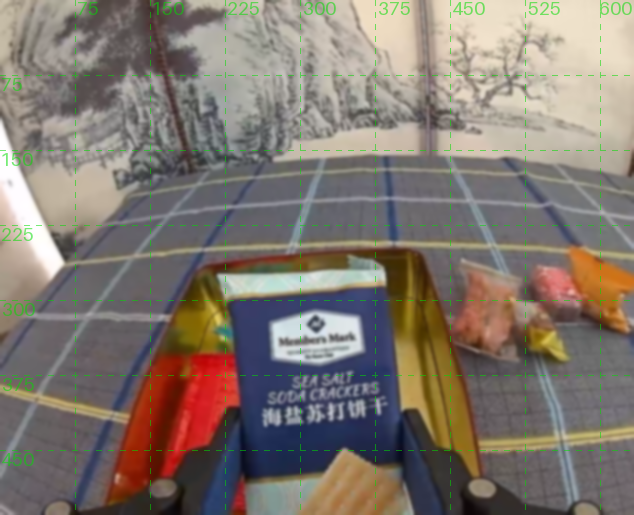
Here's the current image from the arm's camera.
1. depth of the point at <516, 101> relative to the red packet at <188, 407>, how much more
about 41.1 cm
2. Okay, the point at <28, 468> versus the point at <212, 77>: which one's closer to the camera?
the point at <28, 468>
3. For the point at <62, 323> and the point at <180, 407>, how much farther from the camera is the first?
about 12.2 cm
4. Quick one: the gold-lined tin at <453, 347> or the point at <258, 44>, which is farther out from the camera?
the point at <258, 44>
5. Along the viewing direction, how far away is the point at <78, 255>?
about 47.1 cm
